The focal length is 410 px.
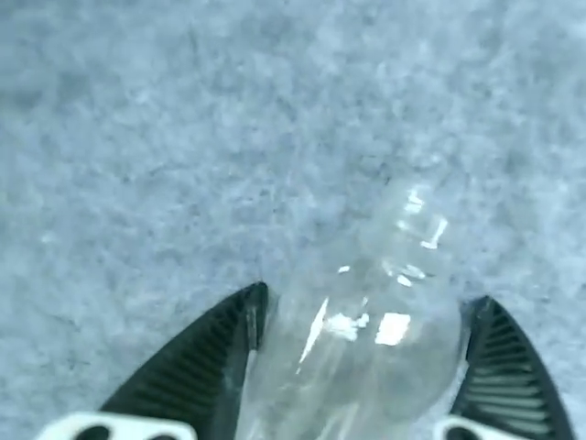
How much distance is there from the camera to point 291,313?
4.39 inches

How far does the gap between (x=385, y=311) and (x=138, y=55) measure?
84 mm

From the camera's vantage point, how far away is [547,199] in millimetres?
98

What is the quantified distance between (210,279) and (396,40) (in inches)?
2.90

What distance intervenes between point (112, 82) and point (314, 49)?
44 mm

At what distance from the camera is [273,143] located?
0.311 feet

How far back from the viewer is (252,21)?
8.4cm

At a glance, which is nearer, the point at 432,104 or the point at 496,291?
the point at 432,104

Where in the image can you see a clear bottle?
(366, 340)

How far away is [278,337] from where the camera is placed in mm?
115

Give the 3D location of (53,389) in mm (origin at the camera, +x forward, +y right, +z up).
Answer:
(133, -81, -54)

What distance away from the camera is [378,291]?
0.11 meters

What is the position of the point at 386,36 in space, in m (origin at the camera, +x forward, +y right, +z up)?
(0.085, 0.017, 0.038)

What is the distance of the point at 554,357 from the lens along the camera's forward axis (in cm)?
12.0

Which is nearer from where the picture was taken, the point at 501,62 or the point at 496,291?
the point at 501,62

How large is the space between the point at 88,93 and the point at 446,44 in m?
0.08

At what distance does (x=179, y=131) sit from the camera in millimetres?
94
